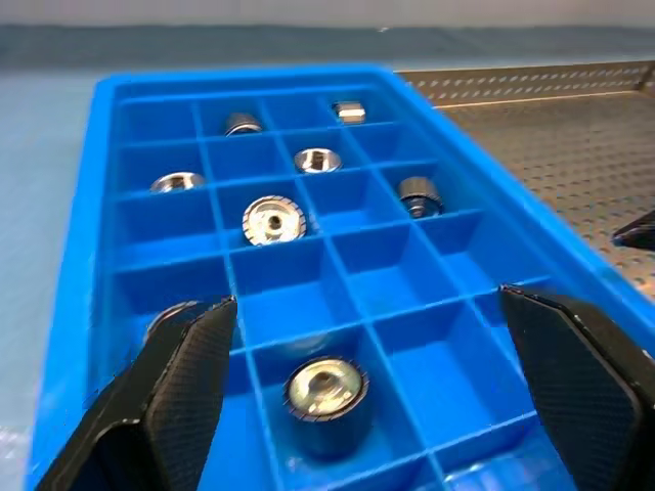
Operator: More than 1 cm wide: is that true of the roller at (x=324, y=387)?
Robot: Yes
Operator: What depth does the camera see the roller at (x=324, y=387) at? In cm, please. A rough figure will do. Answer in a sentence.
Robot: Relative to the camera, the roller at (x=324, y=387) sits at a depth of 16 cm.
